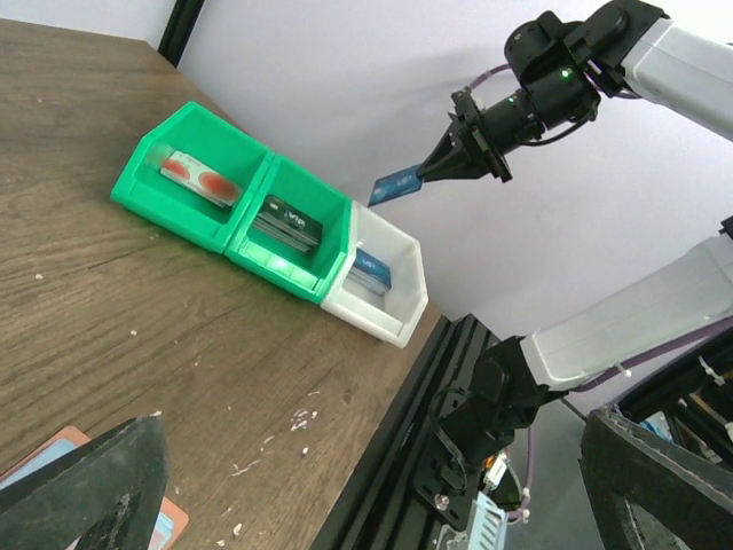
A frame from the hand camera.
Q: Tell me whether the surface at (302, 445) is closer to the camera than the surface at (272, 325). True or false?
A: True.
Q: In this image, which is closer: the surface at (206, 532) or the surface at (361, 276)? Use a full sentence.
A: Between the surface at (206, 532) and the surface at (361, 276), the lens is nearest to the surface at (206, 532).
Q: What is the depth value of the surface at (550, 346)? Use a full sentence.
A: The camera is separated from the surface at (550, 346) by 42.3 cm.
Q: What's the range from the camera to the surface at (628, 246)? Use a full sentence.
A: The distance from the camera to the surface at (628, 246) is 67.9 cm.
